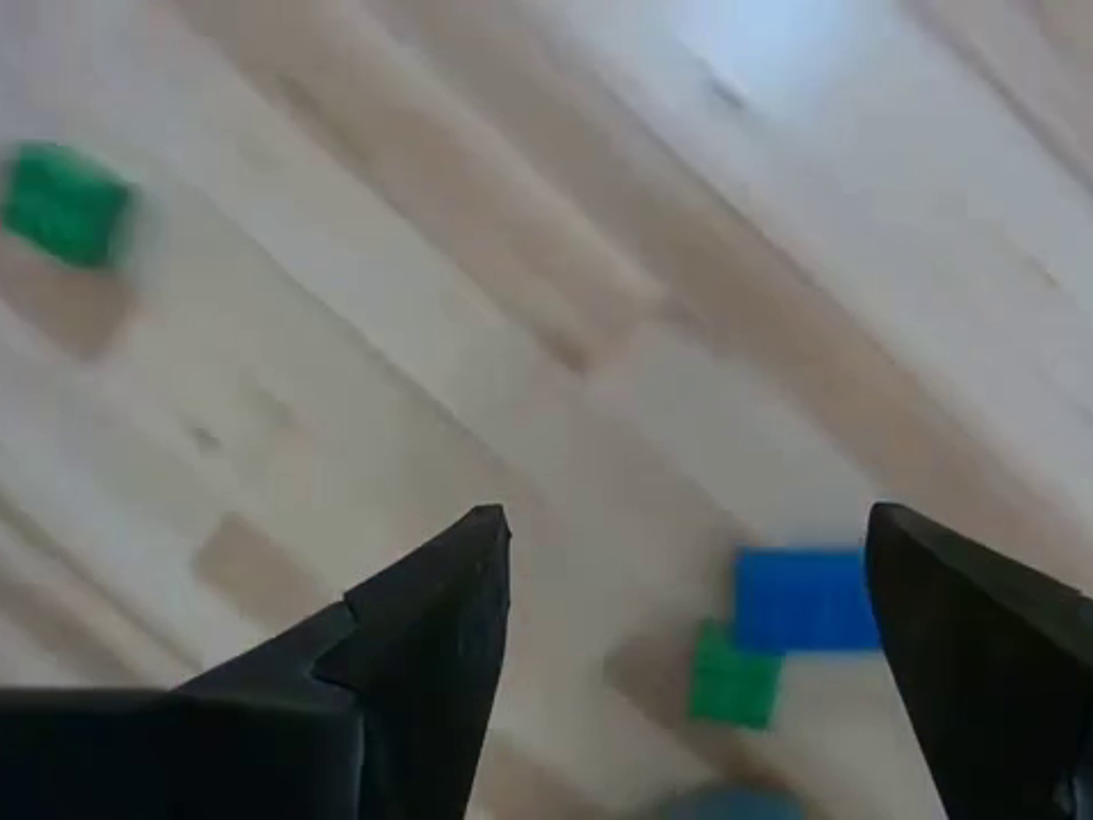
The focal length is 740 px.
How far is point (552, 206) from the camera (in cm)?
25.1
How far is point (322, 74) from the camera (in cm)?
24.9
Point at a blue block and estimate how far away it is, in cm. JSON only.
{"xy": [802, 604], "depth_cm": 25.2}
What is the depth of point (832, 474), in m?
0.26
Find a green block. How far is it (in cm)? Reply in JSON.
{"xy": [736, 675], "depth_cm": 26.7}
